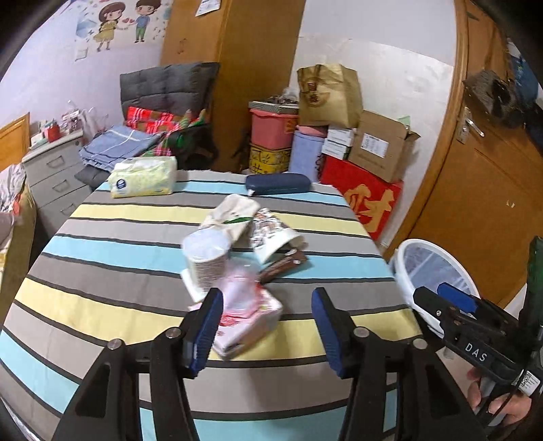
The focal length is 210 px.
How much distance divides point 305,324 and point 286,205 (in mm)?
238

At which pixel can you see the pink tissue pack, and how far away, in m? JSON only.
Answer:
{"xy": [249, 321], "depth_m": 0.164}

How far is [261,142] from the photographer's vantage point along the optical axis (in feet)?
3.337

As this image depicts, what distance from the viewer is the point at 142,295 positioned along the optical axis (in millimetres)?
193

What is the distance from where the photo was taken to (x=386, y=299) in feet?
0.794

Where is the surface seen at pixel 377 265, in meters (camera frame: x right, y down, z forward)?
(0.169, 0.042, 0.294)

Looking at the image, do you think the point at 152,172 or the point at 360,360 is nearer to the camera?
the point at 360,360

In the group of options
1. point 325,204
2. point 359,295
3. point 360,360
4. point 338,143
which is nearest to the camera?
point 360,360

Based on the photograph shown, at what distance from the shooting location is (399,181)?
818 mm

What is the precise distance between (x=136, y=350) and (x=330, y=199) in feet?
1.458

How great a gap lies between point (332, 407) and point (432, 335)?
0.211 m

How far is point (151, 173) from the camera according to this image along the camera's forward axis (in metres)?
0.324

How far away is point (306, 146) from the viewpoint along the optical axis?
0.948 meters

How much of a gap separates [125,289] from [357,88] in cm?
108.2

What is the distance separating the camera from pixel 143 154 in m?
0.561

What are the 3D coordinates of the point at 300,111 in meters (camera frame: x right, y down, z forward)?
(0.156, -0.632, 0.897)

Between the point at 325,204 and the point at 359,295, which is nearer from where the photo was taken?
the point at 359,295

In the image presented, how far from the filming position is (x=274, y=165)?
1.067 m
